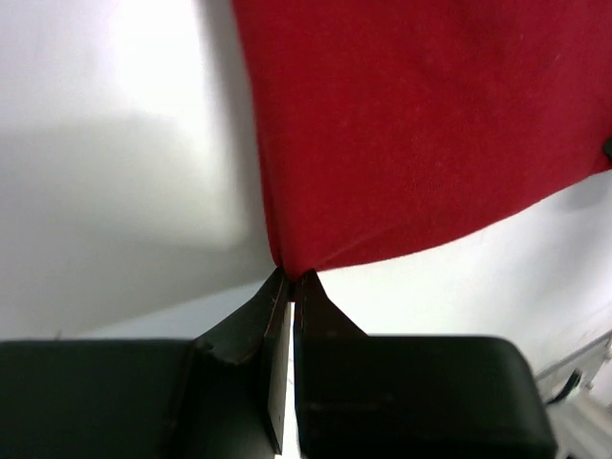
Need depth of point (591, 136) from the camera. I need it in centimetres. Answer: Along the camera's viewing axis, point (591, 136) is 20.0 cm out.
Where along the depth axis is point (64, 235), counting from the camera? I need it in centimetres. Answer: Measured from the camera, point (64, 235) is 10.6 cm away.
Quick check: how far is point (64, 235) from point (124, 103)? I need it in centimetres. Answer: The vector from point (64, 235) to point (124, 103) has a length of 4.2 cm.
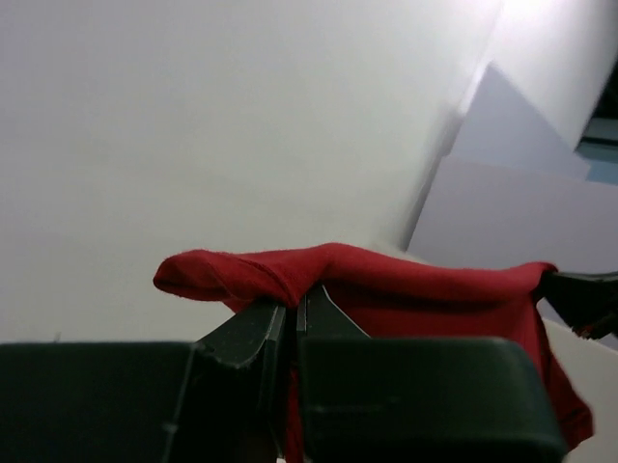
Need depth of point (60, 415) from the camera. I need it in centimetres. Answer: Along the camera's viewing axis, point (60, 415) is 3.1 cm out.
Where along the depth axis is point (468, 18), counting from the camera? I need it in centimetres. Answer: Measured from the camera, point (468, 18) is 111.6 cm away.
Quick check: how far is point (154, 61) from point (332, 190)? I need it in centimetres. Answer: The vector from point (154, 61) to point (332, 190) has a length of 51.5 cm.
